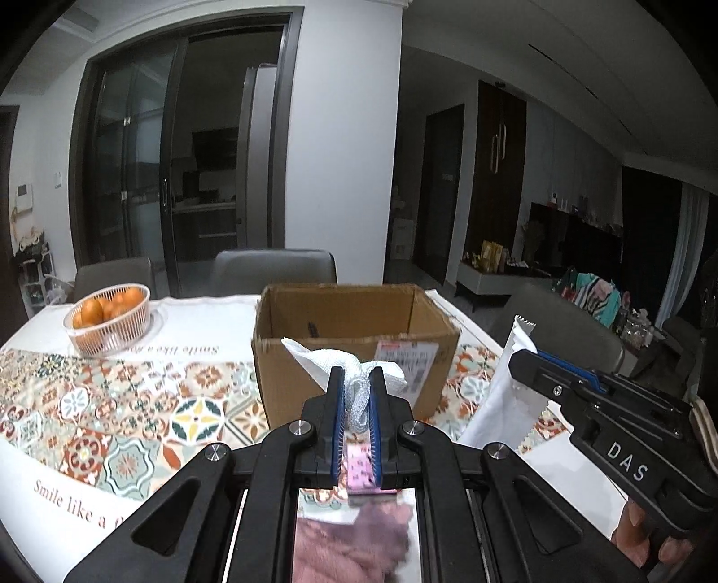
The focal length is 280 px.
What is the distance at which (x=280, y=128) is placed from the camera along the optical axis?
118.1 cm

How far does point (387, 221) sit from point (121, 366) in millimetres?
1432

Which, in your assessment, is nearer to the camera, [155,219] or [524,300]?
[524,300]

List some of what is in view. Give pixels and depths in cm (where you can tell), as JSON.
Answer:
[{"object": "open cardboard box", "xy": [357, 350]}, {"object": "pink tissue pack", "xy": [361, 467], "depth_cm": 26.1}, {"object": "white mesh cloth", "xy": [310, 361]}, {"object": "pink towel", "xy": [350, 547]}, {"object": "table", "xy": [63, 453]}]

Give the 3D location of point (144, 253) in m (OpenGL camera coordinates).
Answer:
(-1.347, 0.331, -1.360)

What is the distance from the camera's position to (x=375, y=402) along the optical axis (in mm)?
99

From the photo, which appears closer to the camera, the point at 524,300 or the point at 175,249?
the point at 524,300

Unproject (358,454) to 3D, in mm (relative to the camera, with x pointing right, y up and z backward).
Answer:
(3, -168, -278)

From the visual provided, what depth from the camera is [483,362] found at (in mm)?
496

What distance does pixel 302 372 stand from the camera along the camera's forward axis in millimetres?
281

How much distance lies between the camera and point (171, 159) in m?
1.18

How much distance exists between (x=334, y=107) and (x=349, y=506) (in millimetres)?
1568

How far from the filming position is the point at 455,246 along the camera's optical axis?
8.837 feet

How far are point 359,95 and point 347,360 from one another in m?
1.54

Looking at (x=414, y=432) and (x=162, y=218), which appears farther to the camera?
(x=162, y=218)

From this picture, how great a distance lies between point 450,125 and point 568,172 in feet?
5.28

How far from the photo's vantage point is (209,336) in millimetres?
516

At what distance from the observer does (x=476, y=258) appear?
2378 millimetres
